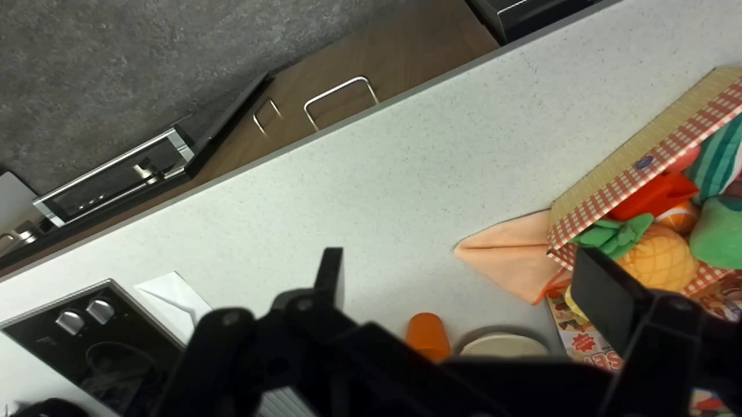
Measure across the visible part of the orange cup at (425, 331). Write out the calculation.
True size ≈ 8.5 cm
Edges: (409, 320), (450, 350)
Apparent size = √((450 − 409)² + (350 − 320)²) = 51 px
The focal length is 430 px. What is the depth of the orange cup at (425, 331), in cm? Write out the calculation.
Distance from the camera = focal length × true size / apparent size = 430 × 8.5 / 51 = 71.7 cm
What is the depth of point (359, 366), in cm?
8.7
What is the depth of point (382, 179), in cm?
56.3
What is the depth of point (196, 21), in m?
1.314
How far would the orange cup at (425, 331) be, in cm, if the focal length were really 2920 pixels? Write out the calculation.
Distance from the camera = focal length × true size / apparent size = 2920 × 8.5 / 51 = 486.7 cm
